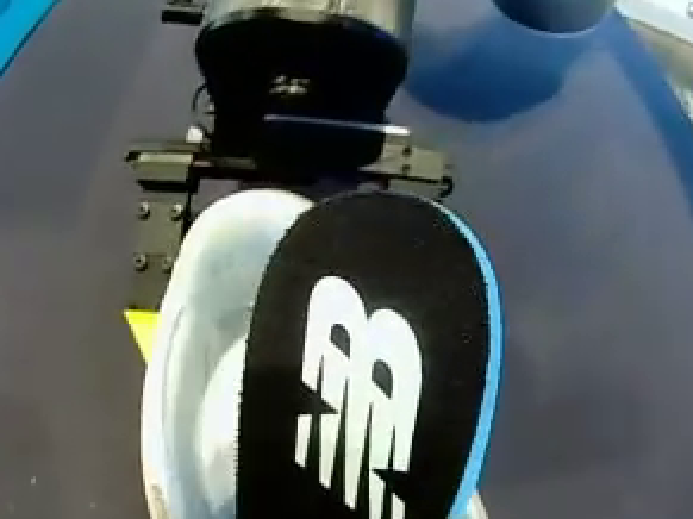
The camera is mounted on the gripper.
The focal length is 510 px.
Operator: Which would the camera see as farther away: the spot at pixel [201, 424] or the insole at [363, 382]?
Robot: the spot at pixel [201, 424]
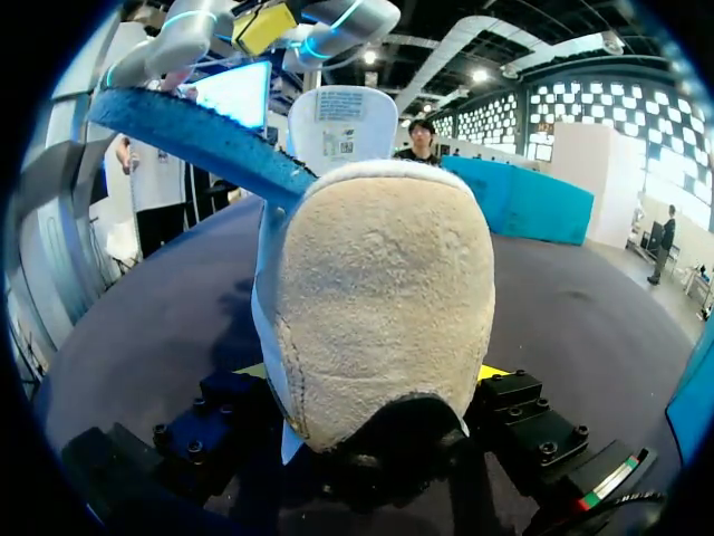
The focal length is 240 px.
Operator: Which would the camera see as farther away: the spot at pixel [533, 277] or the spot at pixel [285, 104]?
Robot: the spot at pixel [285, 104]
